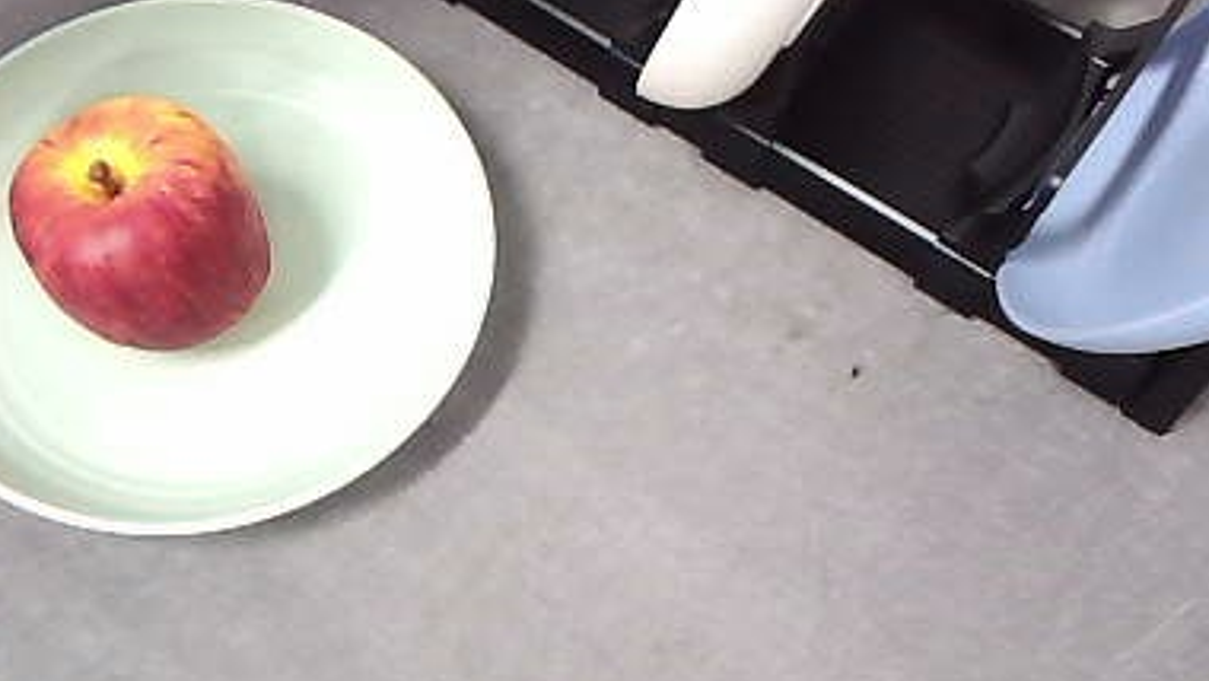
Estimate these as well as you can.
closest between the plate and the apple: The apple.
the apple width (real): 69 mm.
